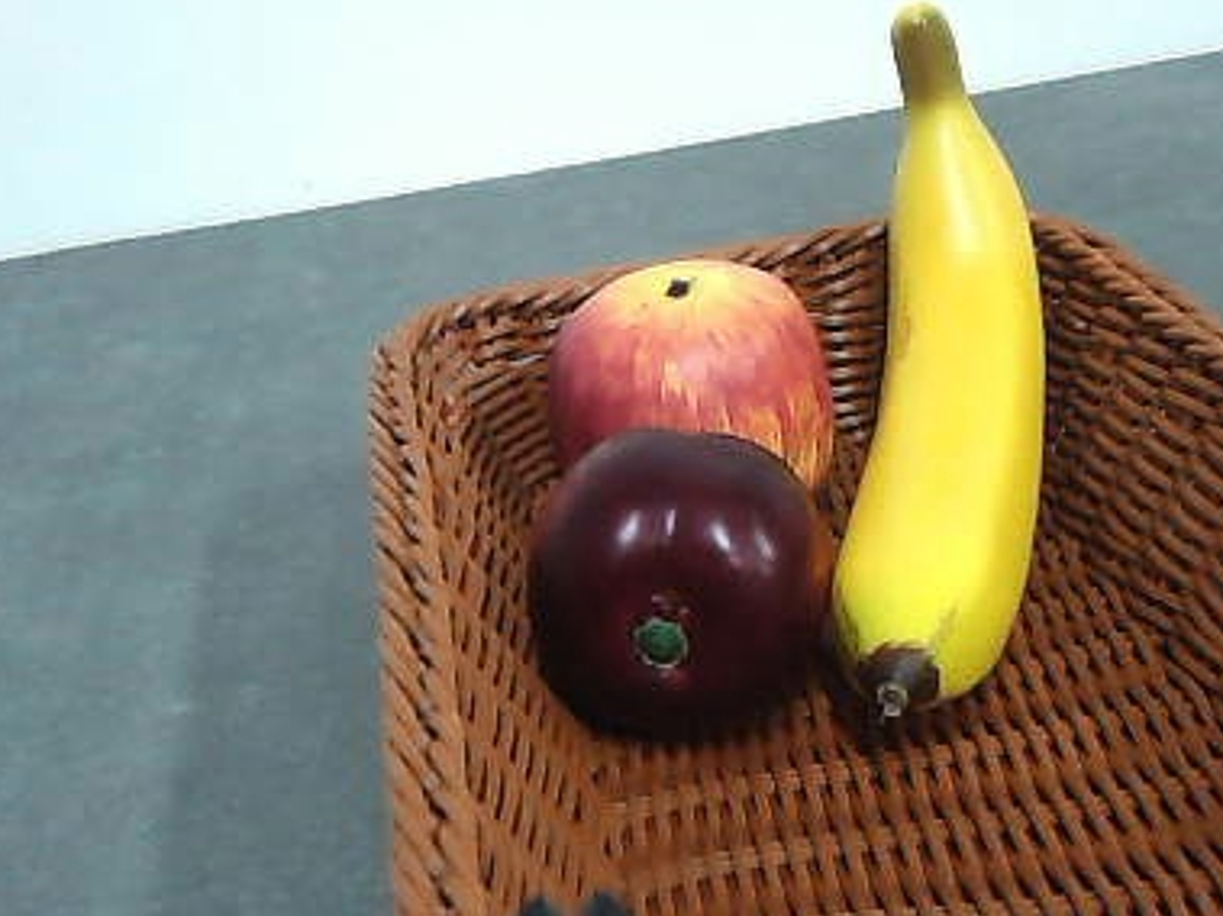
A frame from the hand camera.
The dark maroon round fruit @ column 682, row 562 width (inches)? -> About 2.4 inches.
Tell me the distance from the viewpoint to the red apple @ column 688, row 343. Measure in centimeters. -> About 33.7 centimeters.
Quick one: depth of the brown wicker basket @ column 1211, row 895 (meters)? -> About 0.262 meters.
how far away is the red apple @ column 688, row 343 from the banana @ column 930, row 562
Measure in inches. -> About 3.2 inches.
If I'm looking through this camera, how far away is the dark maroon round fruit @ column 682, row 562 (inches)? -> About 11.3 inches.
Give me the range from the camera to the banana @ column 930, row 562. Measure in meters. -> About 0.291 meters.
